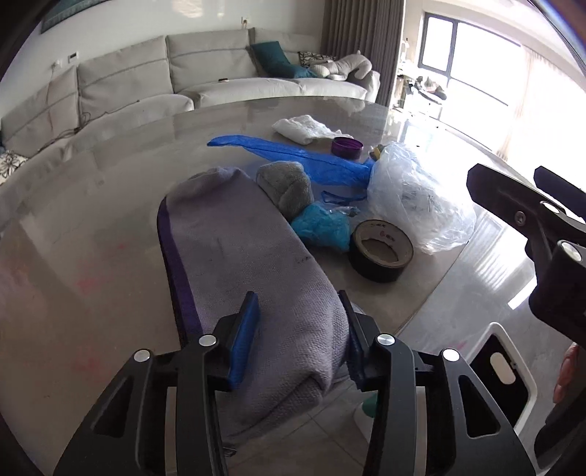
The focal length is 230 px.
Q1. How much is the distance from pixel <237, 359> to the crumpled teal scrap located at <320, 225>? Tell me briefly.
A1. Around 123 mm.

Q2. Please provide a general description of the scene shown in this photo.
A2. The photo shows a glossy tabletop in a bright room, with black gripper parts at the lower and right edges of the view. A piece of cloth lies on the table near the gripper, beside a roll of tape, a clear crumpled plastic item and several other small items. A light-coloured sofa with cushions, a curtain and a window are visible in the background.

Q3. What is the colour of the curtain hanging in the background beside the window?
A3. Dark grey

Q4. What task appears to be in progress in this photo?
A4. The gripper appears to be handling a piece of cloth on the table.

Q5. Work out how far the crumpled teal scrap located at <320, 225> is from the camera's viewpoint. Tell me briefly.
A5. Approximately 174 mm.

